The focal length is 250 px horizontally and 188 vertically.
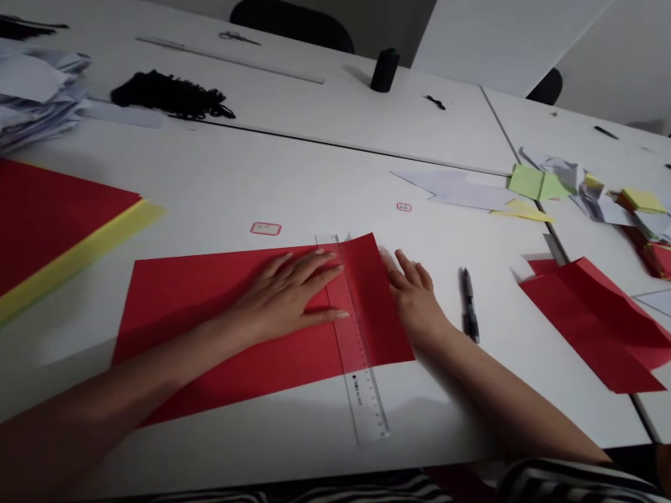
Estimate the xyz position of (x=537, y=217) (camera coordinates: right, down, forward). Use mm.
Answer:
(421, -92, 461)

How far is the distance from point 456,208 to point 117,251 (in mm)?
505

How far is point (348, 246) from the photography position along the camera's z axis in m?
0.37

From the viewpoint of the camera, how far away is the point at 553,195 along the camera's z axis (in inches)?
19.78

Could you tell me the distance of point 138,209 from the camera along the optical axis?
372 mm

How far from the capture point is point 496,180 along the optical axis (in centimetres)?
51.1

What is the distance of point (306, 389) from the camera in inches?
11.29

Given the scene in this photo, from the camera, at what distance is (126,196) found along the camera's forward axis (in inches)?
15.09

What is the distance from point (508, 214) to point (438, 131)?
327 millimetres

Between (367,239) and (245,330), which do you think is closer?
(245,330)

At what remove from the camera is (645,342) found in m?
0.30

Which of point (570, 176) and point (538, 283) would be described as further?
point (570, 176)

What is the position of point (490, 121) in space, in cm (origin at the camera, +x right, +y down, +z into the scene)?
(44.4, -49.9, 63.1)

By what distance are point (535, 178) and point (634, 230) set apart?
11.23 inches

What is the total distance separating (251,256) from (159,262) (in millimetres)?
101

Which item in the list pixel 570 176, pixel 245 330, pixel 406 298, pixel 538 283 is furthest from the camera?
pixel 570 176

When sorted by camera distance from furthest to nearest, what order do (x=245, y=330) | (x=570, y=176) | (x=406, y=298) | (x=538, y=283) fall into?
(x=570, y=176) > (x=538, y=283) > (x=406, y=298) > (x=245, y=330)

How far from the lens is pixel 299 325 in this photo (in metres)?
0.30

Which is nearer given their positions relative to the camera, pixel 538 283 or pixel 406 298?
pixel 406 298

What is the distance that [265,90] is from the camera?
537 mm

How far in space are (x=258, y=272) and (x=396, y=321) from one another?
18.4 centimetres

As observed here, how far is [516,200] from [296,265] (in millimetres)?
495

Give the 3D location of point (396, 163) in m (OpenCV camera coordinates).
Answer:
(0.124, -0.236, 0.486)
